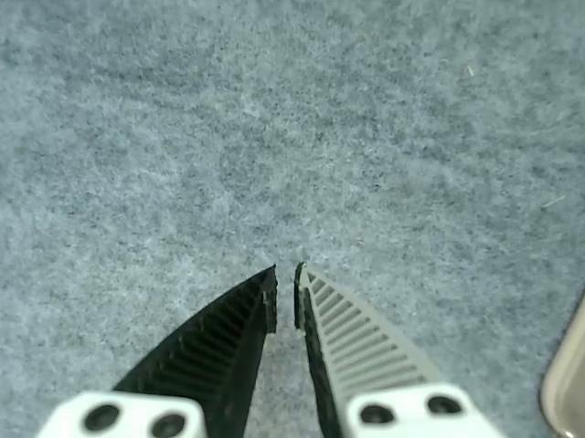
- Could you estimate how far point [62, 120] is from the camera, in centimetres? No need to be exact. Tell me briefly.
- About 13 cm from the camera.
- Report the depth value at point [425, 326]. (Unit: centimetres) No need to be exact. Tell me briefly.
- About 13 cm from the camera.
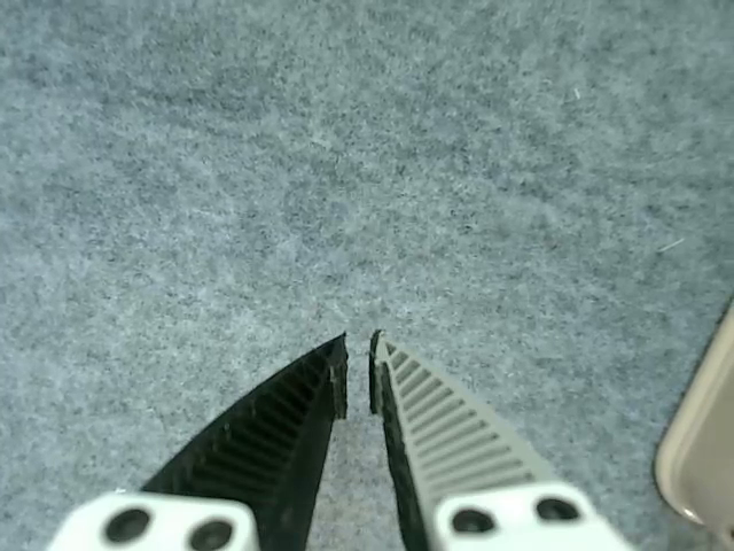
- Could you estimate how far point [502, 455] is from the camera, in centimetres? No need to be exact. Tell me briefly.
- About 9 cm from the camera.
- Report the depth value at point [468, 230]. (Unit: centimetres) No need to be exact. Tell me briefly.
- About 14 cm from the camera.
